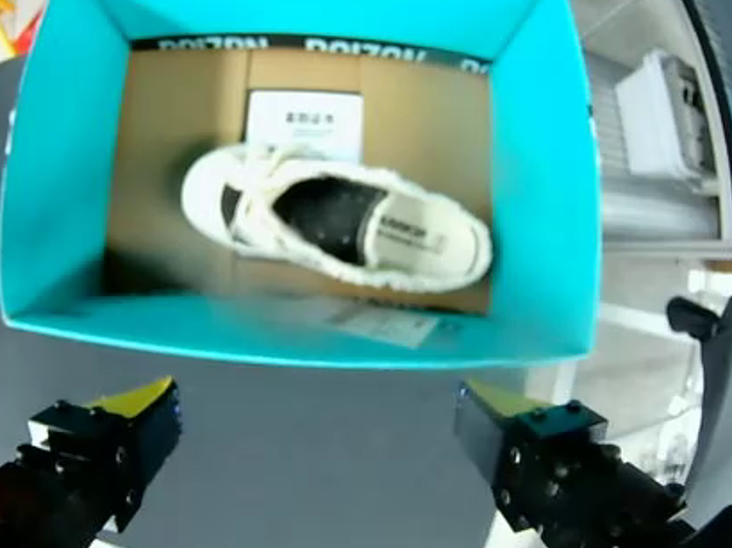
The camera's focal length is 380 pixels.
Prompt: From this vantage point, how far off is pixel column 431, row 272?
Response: 30.8 centimetres from the camera.

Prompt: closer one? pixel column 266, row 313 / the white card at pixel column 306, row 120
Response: Pixel column 266, row 313 is closest.

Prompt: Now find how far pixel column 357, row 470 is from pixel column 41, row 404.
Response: Roughly 38.7 centimetres in a straight line.

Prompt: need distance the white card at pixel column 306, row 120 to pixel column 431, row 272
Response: The distance is about 18.0 centimetres.

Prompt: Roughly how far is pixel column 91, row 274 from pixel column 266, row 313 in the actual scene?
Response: Looks like 18.2 centimetres.

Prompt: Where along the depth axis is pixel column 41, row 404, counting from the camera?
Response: Its depth is about 31.4 centimetres.

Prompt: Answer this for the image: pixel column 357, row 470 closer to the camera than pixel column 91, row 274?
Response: No

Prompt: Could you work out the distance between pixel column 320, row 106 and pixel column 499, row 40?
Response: Straight line: 18.4 centimetres.

